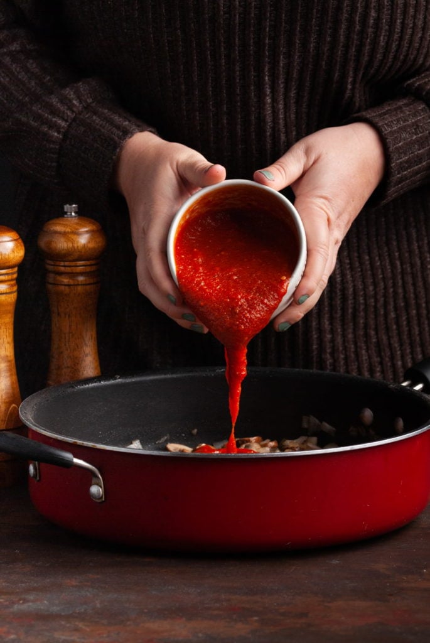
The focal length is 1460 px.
### From the camera, how far is the wooden salt grinder at pixel column 73, row 294?
1.19 metres

### The surface at column 134, row 41 and the wooden salt grinder at pixel column 73, row 294: distance?
0.22 metres

### What's the distance from my viewpoint to the white ceramic bowl?
1.09 metres

